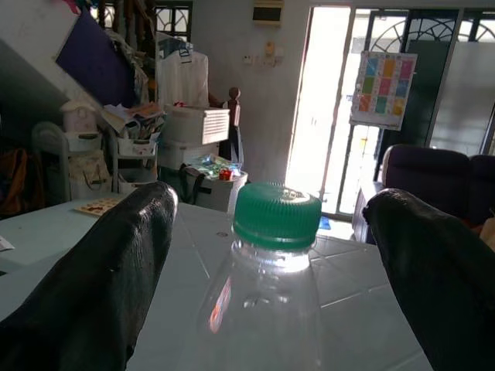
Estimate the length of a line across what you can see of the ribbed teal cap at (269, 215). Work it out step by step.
True span ≈ 2.8 cm
Opposite edges: (236, 208), (317, 227)
Apparent span = √((317 − 236)² + (227 − 208)²) = 83 px
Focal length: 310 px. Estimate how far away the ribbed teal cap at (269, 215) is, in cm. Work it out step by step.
Depth = focal length × true span ÷ apparent span = 310 × 2.8 ÷ 83 = 10.5 cm
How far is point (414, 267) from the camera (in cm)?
7.6
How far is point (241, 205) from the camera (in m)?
0.107
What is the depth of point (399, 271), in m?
0.083
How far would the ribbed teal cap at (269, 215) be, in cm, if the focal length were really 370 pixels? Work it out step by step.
Depth = focal length × true span ÷ apparent span = 370 × 2.8 ÷ 83 = 12.5 cm
